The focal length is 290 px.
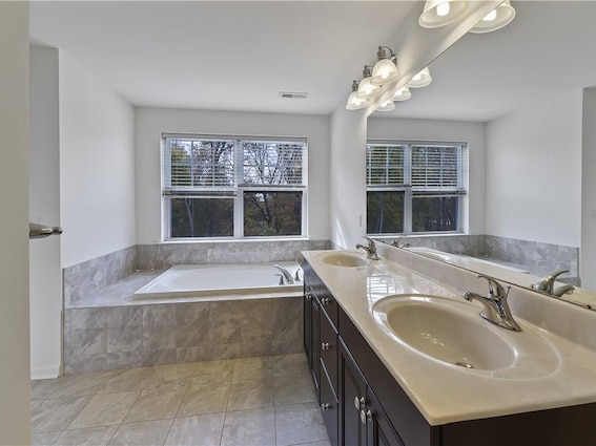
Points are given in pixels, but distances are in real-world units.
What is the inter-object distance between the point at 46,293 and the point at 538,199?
307 cm

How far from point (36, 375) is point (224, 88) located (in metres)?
2.73

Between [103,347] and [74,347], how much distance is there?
0.20 metres

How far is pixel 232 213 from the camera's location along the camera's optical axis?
142 inches

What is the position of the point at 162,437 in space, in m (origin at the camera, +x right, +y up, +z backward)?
(-0.73, -1.15, -1.60)

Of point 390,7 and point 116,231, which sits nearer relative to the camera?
point 390,7

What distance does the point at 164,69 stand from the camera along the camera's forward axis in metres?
2.44

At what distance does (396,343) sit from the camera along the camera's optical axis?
0.80 m

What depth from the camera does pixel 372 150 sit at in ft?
6.65

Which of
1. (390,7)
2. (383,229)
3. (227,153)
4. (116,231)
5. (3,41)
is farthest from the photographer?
(227,153)

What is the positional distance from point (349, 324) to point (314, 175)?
107 inches

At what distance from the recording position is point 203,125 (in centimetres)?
343

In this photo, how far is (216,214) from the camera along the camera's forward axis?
358 cm

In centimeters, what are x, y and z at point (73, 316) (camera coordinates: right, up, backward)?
(-166, -69, -224)

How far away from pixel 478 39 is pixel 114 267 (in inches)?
131

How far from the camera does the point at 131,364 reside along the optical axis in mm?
2283

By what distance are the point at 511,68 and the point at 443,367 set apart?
1180mm

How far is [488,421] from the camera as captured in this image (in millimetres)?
548

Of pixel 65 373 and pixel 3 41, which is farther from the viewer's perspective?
pixel 65 373

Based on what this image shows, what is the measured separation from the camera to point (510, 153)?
1227mm

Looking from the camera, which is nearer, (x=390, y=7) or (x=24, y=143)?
(x=24, y=143)

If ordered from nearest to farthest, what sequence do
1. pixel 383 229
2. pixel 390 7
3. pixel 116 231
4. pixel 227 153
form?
pixel 390 7 → pixel 383 229 → pixel 116 231 → pixel 227 153

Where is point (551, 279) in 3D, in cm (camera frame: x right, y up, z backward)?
(84, -19, -92)
